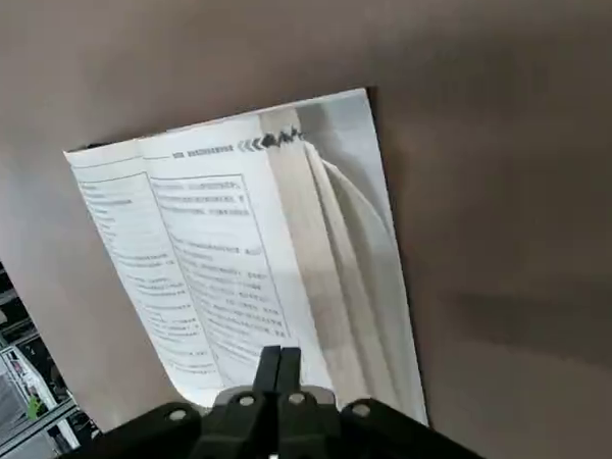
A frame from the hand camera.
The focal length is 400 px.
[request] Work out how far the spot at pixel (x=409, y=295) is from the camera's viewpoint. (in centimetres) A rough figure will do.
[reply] 19
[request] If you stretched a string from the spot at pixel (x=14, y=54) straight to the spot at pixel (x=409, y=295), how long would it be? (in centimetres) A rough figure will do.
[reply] 48
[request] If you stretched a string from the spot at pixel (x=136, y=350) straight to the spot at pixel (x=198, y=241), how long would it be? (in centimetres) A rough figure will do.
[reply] 41
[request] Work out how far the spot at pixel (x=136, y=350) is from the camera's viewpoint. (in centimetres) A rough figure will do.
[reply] 56
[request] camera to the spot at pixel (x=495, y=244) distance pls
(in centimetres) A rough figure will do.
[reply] 15
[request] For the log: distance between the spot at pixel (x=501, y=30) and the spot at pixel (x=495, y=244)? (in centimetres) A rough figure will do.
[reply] 8
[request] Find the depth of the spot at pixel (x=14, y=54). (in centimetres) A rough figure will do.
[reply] 42
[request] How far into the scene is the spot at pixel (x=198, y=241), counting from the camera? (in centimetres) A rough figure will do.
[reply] 24
